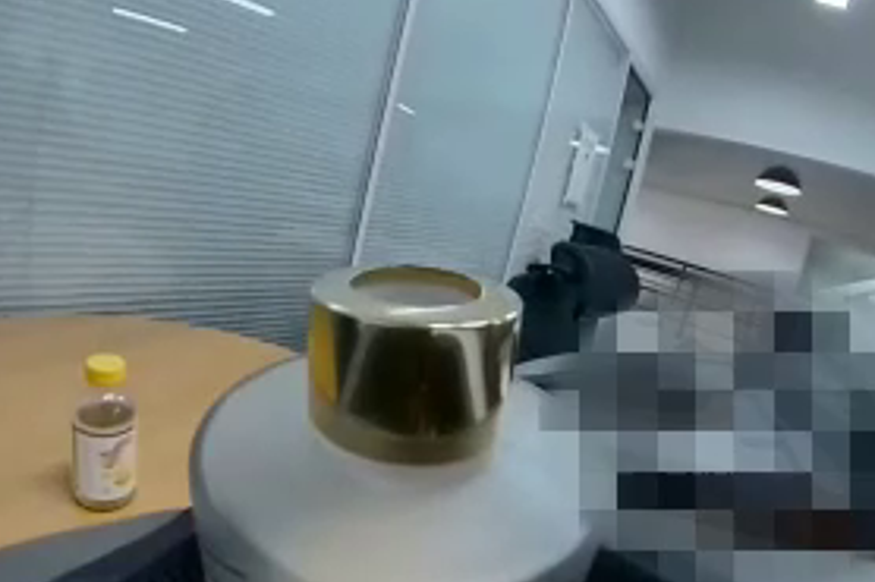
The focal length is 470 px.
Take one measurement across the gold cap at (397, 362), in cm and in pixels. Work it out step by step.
True size ≈ 2.5 cm
Edge pixels: (307, 352), (511, 375)
Apparent size = √((511 − 307)² + (375 − 352)²) = 205 px
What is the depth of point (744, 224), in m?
4.101
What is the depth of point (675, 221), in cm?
447.5
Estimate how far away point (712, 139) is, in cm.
340.5
